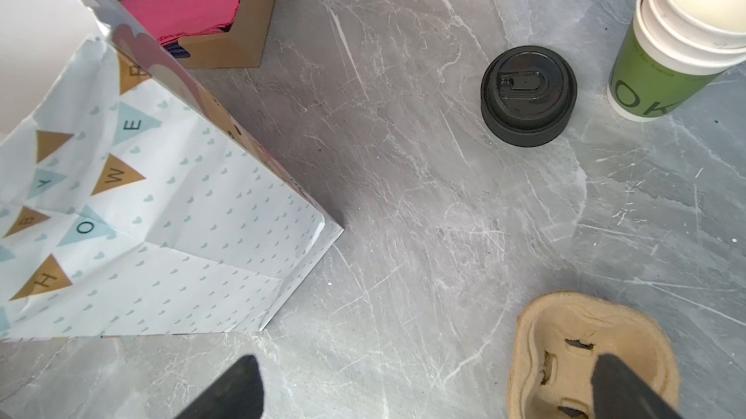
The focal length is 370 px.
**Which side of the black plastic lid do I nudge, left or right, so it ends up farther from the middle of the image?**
Left

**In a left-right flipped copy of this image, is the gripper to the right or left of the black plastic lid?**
Right

